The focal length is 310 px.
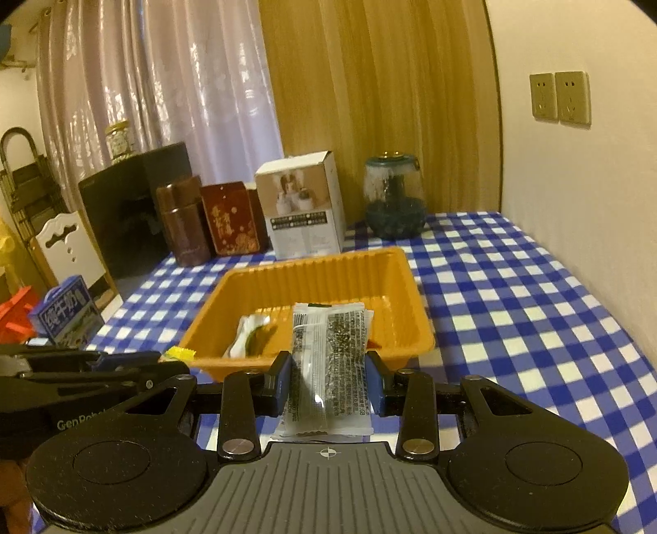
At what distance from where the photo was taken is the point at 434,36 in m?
0.48

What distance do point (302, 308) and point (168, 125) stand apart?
170.1cm

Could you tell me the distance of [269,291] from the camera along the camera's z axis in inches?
18.58

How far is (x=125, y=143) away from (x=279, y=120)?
605 mm

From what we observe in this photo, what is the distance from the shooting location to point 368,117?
0.59m

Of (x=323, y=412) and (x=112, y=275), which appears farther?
(x=112, y=275)

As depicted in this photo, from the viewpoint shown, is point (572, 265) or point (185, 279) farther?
point (185, 279)

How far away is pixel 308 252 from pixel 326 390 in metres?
0.49

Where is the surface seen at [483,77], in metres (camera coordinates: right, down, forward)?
(0.348, -0.467, 0.515)

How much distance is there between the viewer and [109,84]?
1154mm

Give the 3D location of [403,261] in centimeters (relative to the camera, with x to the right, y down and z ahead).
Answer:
(9.9, -2.9, 40.2)

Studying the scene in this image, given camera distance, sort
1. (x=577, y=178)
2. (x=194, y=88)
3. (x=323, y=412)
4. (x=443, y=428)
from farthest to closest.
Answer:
1. (x=194, y=88)
2. (x=577, y=178)
3. (x=443, y=428)
4. (x=323, y=412)

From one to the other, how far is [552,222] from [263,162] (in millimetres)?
1355

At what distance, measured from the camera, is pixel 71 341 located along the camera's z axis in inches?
27.49

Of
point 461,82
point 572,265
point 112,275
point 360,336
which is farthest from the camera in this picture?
point 112,275

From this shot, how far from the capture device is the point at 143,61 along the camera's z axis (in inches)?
44.05

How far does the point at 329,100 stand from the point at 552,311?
58.3 centimetres

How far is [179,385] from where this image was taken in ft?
0.27

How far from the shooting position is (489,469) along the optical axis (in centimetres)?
4.6

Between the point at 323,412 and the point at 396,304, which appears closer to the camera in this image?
the point at 323,412

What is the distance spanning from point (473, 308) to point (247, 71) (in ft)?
4.84

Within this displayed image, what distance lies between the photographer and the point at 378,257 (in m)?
0.44

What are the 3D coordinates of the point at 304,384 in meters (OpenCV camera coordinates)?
(-0.011, 0.045, 0.132)
